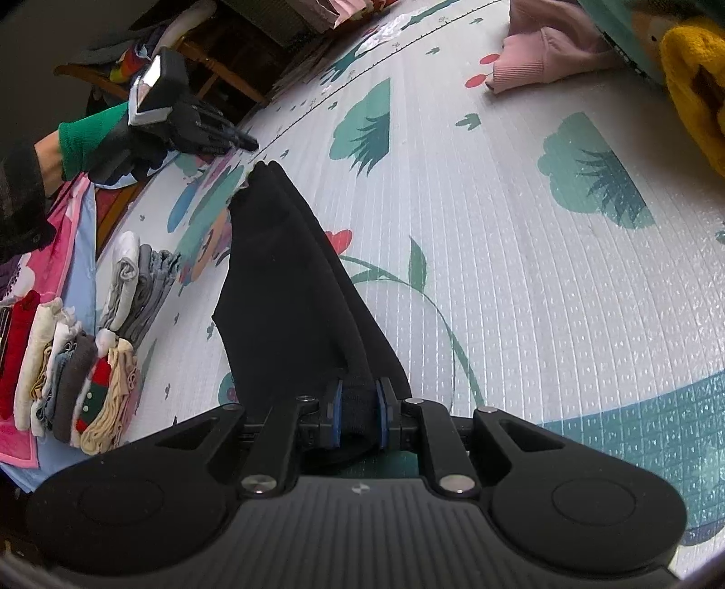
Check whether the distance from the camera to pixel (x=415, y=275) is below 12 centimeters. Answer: No.
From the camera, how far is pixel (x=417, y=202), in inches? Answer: 9.5 inches.
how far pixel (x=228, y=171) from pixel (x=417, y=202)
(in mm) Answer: 751 millimeters.
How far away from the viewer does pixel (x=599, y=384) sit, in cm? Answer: 11.3 centimeters.
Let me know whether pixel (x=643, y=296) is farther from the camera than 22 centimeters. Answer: No.
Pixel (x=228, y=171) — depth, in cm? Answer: 80.7 centimeters.
